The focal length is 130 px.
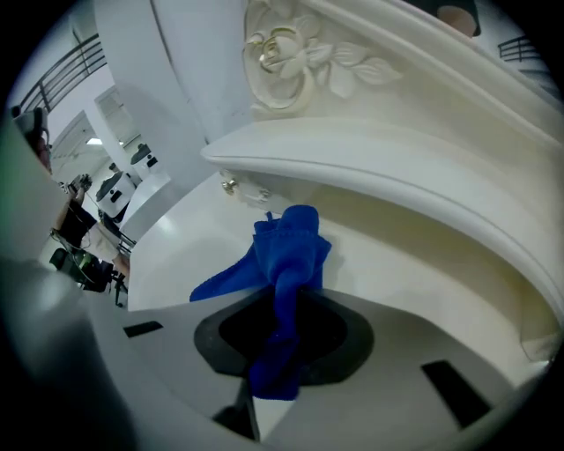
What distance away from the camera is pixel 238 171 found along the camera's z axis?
0.157m

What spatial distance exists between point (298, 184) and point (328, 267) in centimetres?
9.0

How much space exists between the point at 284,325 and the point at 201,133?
792 millimetres

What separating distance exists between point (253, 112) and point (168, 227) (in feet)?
0.998

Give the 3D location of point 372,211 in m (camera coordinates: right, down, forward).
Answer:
(0.108, -0.014, 0.146)

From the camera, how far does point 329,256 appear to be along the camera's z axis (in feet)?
0.428

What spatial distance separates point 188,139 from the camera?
49.1 centimetres

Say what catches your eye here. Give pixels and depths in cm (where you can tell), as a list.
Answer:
- cloth [292,255]: 10.0 cm
- rose [280,51]
- ledge [399,181]: 5.6 cm

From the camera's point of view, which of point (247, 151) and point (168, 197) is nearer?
point (247, 151)

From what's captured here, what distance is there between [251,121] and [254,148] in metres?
0.251

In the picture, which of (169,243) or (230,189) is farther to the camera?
(169,243)

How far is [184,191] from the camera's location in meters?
0.586

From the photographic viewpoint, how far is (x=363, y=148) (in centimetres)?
8.2

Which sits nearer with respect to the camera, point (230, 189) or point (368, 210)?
point (368, 210)

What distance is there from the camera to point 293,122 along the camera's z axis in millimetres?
163

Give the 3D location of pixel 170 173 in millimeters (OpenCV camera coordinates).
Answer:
(-540, -238, 498)

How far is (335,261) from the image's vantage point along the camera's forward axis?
0.126 m

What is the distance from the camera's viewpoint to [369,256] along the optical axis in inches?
4.66
